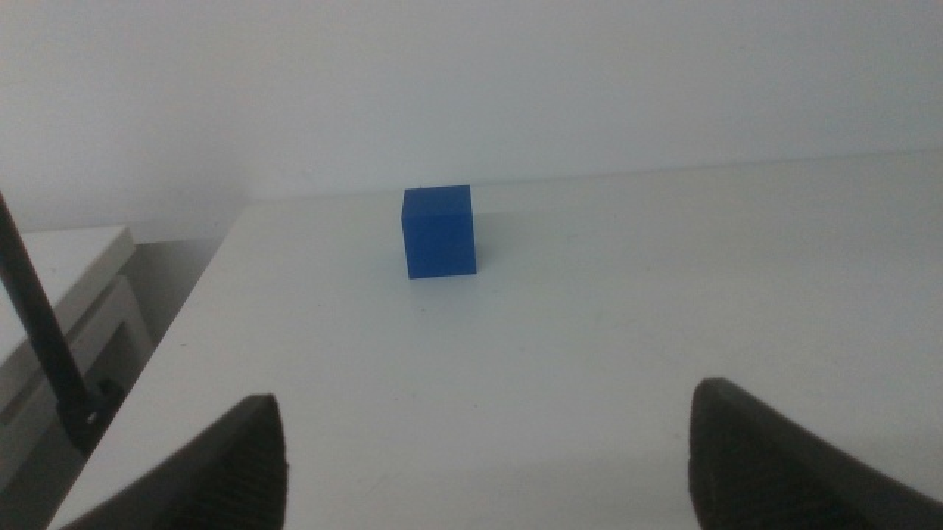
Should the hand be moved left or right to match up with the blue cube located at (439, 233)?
left
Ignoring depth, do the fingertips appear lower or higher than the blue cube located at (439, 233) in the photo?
lower
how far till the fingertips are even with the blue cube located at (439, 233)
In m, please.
0.349
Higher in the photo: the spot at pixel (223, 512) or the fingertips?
the fingertips
